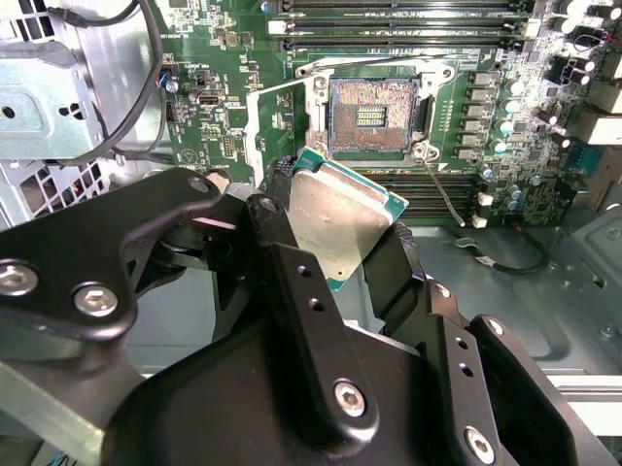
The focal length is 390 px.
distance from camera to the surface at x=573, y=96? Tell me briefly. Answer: 10.0 inches, roughly.
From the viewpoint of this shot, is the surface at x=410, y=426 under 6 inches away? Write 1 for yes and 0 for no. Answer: 1
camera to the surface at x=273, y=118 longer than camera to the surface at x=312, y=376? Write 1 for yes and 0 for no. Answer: 1
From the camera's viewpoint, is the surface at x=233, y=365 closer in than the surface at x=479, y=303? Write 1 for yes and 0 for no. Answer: 1
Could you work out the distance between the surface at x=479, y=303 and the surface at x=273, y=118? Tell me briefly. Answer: Estimated: 7.3 inches.
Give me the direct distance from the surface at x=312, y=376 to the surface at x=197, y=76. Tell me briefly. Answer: Close to 9.3 inches.
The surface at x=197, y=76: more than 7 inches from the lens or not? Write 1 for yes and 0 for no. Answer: 1
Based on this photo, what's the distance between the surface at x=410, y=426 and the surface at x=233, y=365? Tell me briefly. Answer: Close to 1.4 inches.
